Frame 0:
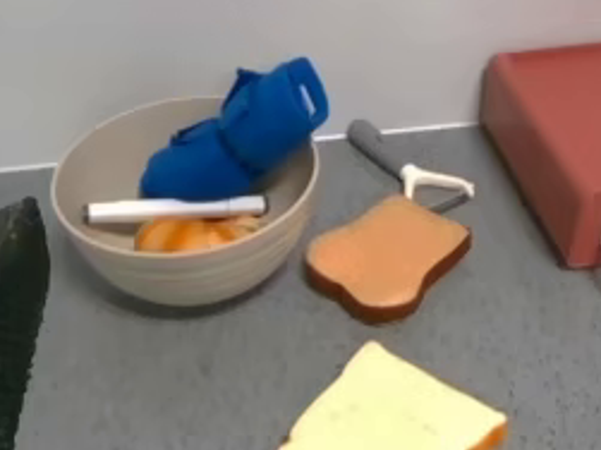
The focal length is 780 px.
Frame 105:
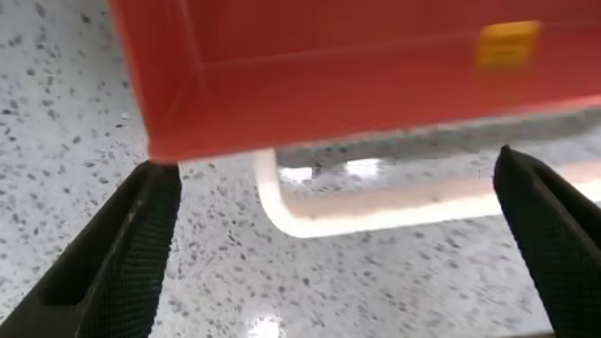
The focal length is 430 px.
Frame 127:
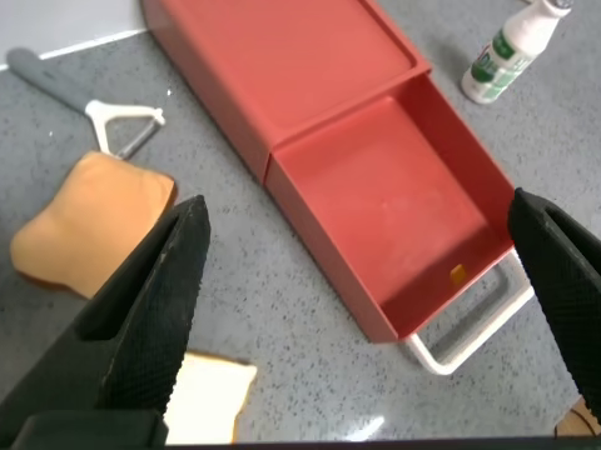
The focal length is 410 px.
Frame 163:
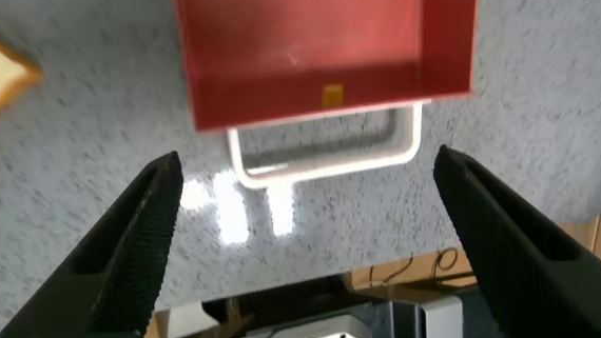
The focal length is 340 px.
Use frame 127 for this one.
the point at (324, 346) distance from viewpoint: 352 mm
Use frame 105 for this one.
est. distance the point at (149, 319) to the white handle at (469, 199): 111 mm
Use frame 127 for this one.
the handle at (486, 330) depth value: 354 mm
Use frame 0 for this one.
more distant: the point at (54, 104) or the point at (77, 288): The point at (54, 104)
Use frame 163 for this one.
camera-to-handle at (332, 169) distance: 269 mm
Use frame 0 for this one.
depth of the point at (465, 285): 472 mm
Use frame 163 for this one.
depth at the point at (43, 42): 215 mm
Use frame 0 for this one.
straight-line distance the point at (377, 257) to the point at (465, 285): 58 mm
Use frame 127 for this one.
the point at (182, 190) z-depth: 379 mm
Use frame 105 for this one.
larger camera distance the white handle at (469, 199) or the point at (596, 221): The white handle at (469, 199)
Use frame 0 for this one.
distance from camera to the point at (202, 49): 541 mm
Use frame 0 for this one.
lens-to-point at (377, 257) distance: 462 mm
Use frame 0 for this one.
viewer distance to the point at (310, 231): 525 mm
